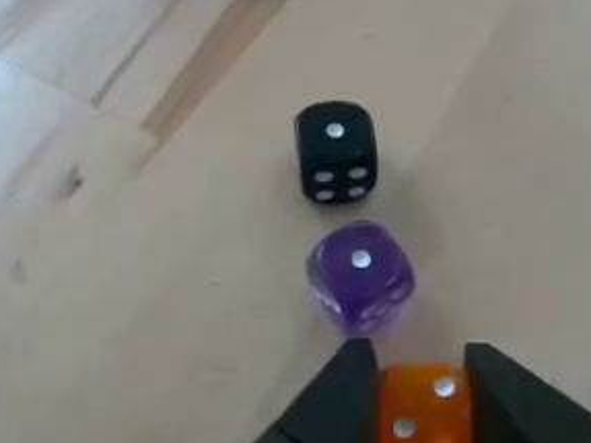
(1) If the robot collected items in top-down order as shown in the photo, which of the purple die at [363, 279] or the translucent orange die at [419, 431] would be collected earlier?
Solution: The purple die
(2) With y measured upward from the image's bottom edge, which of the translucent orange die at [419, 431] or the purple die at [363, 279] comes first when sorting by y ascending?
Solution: The translucent orange die
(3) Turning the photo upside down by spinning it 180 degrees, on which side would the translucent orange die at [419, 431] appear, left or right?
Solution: Left
